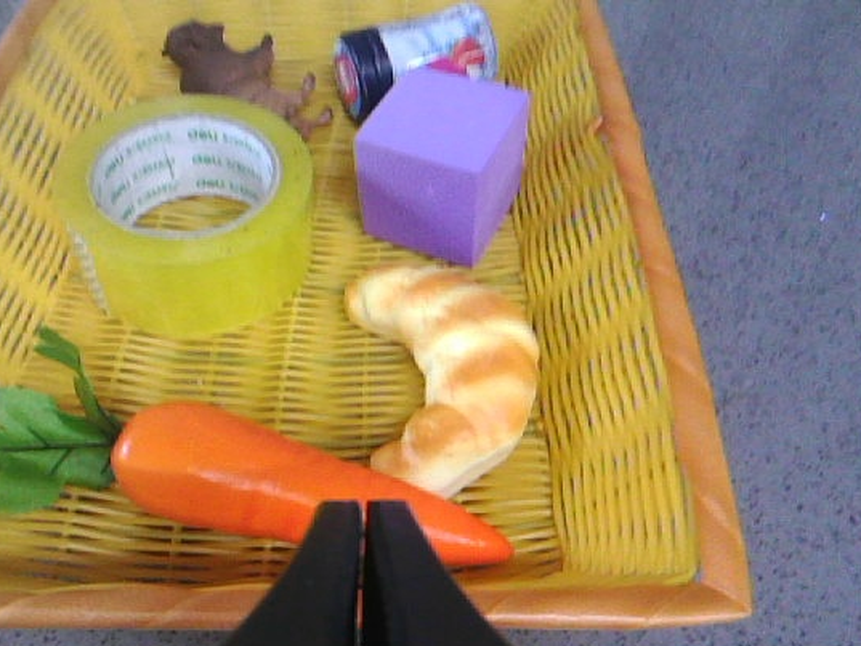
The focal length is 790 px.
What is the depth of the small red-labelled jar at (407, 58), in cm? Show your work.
Physical size: about 8.3 cm
Opposite edges: (337, 82), (492, 31)
Apparent size = sqrt((492 - 337)^2 + (82 - 31)^2) = 163 px
Depth = focal length * physical size / apparent size = 790 * 8.3 / 163 = 40.2 cm
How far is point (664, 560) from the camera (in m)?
0.230
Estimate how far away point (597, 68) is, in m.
0.364
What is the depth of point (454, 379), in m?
0.291
